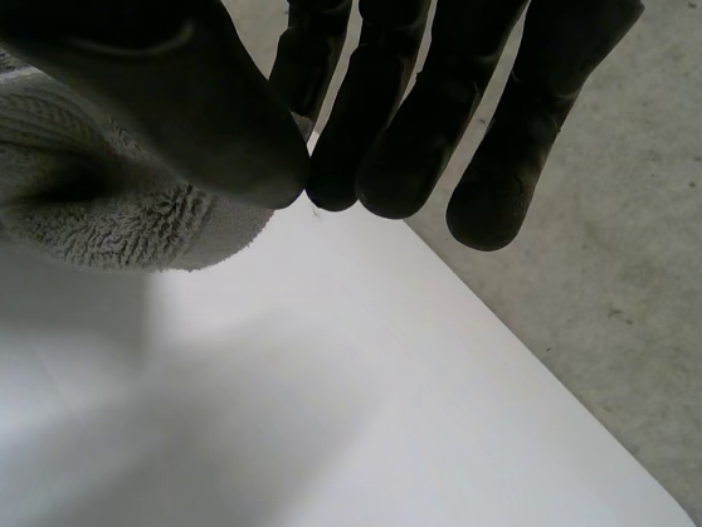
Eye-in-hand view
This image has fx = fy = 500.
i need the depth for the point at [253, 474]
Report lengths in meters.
about 0.235m

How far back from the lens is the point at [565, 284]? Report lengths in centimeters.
about 62.2cm

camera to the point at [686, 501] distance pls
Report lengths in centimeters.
about 59.5cm

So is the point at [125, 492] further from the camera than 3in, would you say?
yes

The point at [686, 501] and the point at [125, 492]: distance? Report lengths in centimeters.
about 65.1cm

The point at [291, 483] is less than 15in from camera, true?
yes

